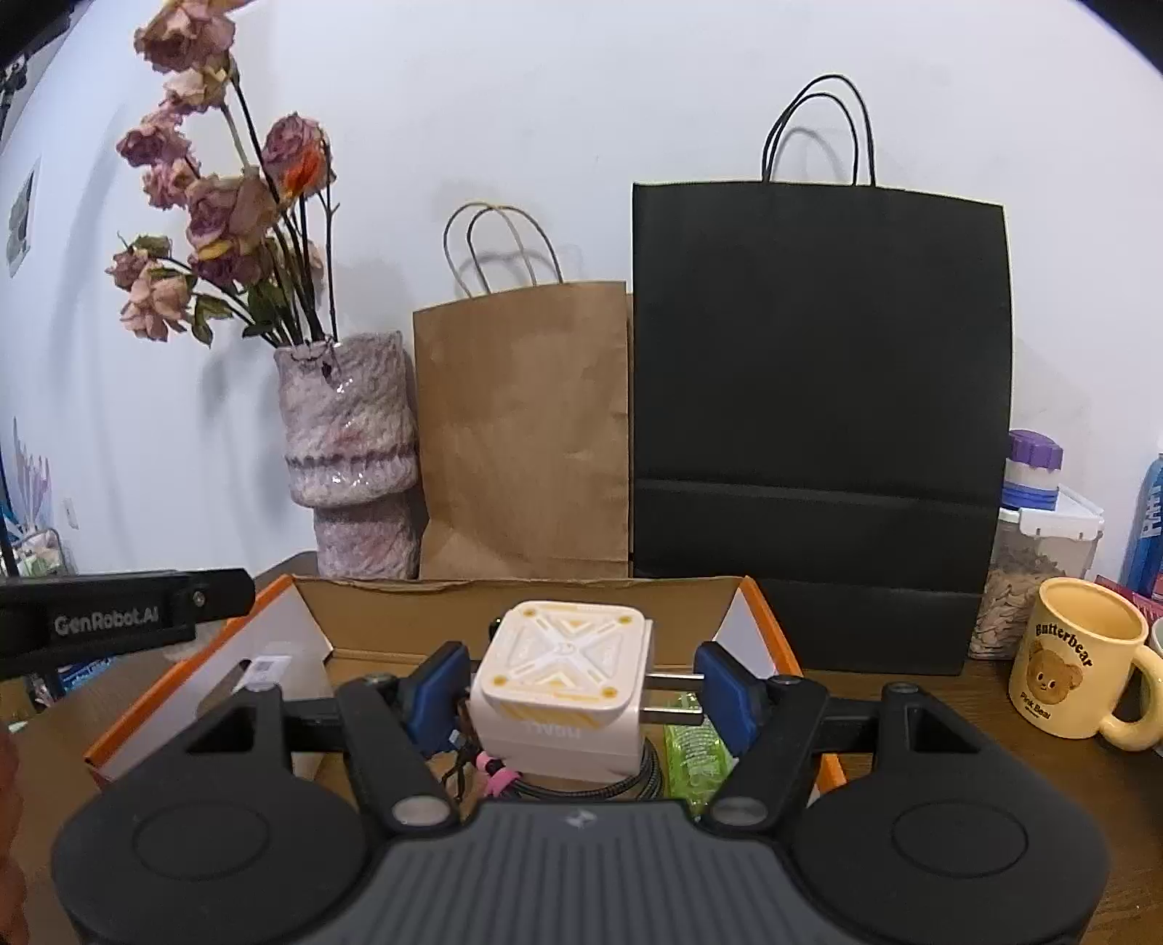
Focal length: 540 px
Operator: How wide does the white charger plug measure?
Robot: 3.9 cm
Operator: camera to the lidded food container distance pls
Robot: 28.8 cm
